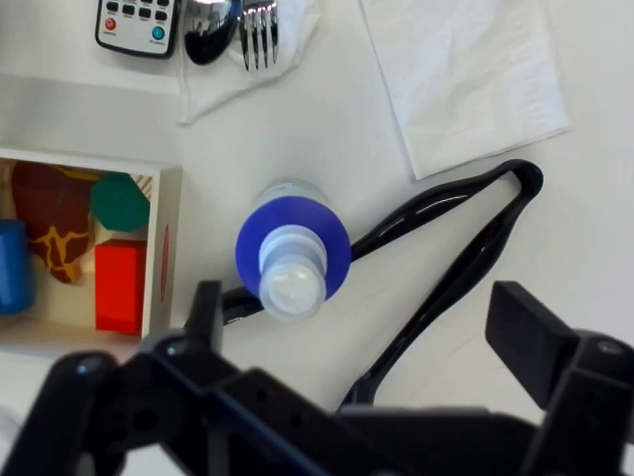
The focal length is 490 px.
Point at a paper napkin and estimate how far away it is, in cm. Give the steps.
Position in the image: (471, 88)
Endpoints: (388, 90), (550, 39)
Span in the image = √((550 - 388)² + (90 - 39)²) = 170 px
Physical span ≈ 10.9 cm
Depth = focal length × physical span / span in the image = 490 × 10.9 / 170 = 31.4 cm
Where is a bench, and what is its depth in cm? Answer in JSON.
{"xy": [620, 202], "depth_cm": 34.2}
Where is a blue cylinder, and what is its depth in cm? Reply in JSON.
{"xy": [5, 267], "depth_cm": 33.4}
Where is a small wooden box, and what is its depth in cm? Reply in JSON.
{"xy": [170, 202], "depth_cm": 32.7}
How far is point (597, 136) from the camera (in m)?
0.334
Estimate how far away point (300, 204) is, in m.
0.215
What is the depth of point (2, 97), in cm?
34.7
